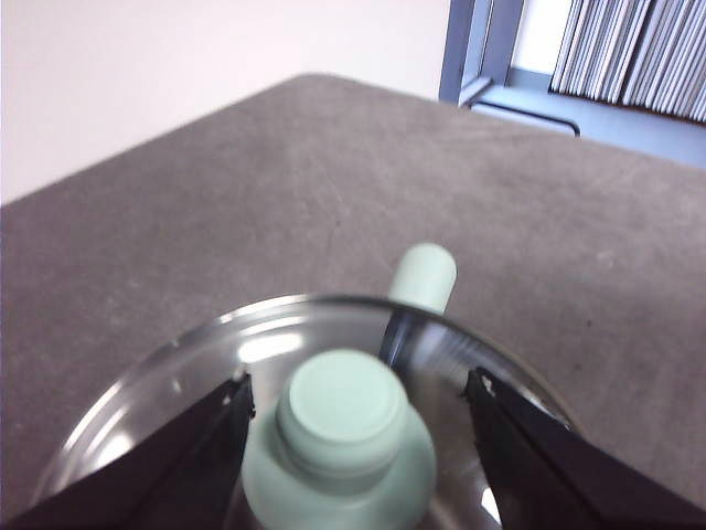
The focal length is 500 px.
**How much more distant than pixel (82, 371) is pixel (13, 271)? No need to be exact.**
Pixel (13, 271) sits 3 inches further back.

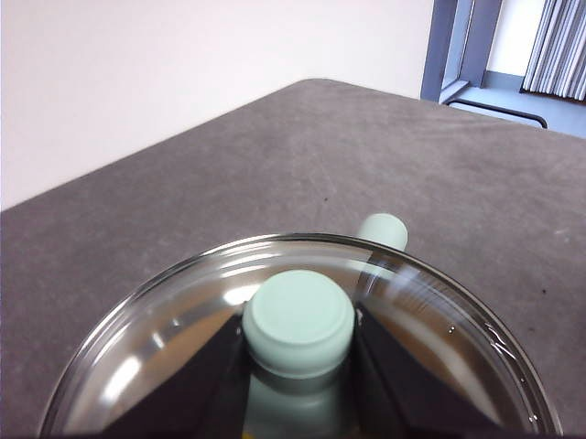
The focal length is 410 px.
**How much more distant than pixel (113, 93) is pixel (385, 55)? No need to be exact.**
Pixel (385, 55) sits 24 inches further back.

